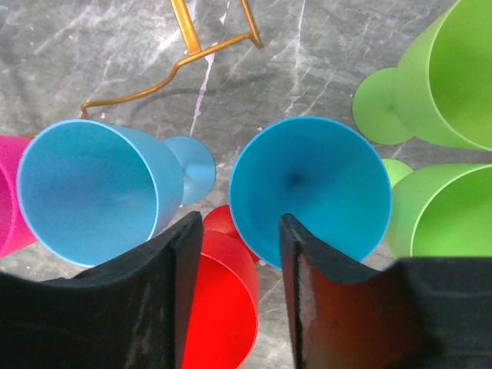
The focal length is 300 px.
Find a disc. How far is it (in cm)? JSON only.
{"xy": [377, 119], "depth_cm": 29.9}
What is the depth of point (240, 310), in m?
0.219
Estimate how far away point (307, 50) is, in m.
0.300
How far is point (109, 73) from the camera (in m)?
0.323
